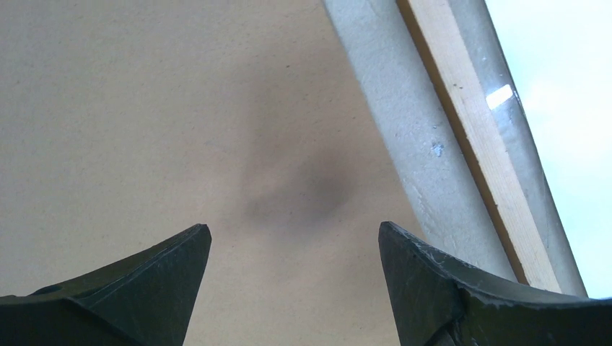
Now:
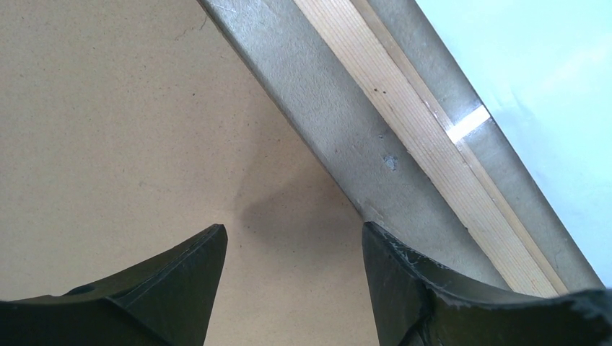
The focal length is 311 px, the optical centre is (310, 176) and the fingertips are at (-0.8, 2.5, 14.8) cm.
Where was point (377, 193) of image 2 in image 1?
[421, 175]
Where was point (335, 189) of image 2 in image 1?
[389, 167]
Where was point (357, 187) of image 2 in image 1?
[406, 167]
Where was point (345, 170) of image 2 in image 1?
[399, 152]
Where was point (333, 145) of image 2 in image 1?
[394, 129]
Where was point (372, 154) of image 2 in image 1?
[424, 141]
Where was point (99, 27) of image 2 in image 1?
out of view
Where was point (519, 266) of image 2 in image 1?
[528, 239]
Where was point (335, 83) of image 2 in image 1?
[409, 78]
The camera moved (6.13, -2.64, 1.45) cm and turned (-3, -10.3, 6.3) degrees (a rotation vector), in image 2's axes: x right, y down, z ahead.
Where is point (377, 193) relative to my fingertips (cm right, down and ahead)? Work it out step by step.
Match in image 1: (421, 175)
Lens distortion: small
Corrected for the turn = (421, 175) rotated by (3, 10.3, -6.3) degrees = (488, 141)
Parallax in x = 488 - 377 = 111 px
Pixels from centre = 488 - 310 = 178 px
Depth = (focal length × move right - pixels from centre × move ahead) / parallax = (311 × 6.13 - 178 × 1.45) / 111 = (1906.43 - 258.1) / 111 = 1648.33 / 111 = 14.8 cm
Right of the camera = (x - centre x) × depth / focal length = (377 - 310) × 14.8 / 311 = 3.2 cm
Down from the camera = (y - centre y) × depth / focal length = (193 - 176) × 14.8 / 311 = 0.8 cm
Offset = (right, down, depth) - fingertips = (3.2, 0.8, 14.8) - (-0.8, 2.5, 14.8) = (4.0, -1.7, 0.0) cm
Would the fingertips close on that exact spot? maybe
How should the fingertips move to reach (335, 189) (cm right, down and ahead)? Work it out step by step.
Match in image 1: (389, 167)
Lens distortion: small
Corrected for the turn = (389, 167) rotated by (3, 10.3, -6.3) degrees = (450, 137)
Parallax in x = 450 - 335 = 115 px
Pixels from centre = 450 - 310 = 140 px
Depth = (focal length × move right - pixels from centre × move ahead) / parallax = (311 × 6.13 - 140 × 1.45) / 115 = (1906.43 - 203) / 115 = 1703.43 / 115 = 14.8 cm
Right of the camera = (x - centre x) × depth / focal length = (335 - 310) × 14.8 / 311 = 1.2 cm
Down from the camera = (y - centre y) × depth / focal length = (189 - 176) × 14.8 / 311 = 0.6 cm
Offset = (right, down, depth) - fingertips = (1.2, 0.6, 14.8) - (-0.8, 2.5, 14.8) = (2.0, -1.9, 0.0) cm
Would the fingertips close on that exact spot? maybe
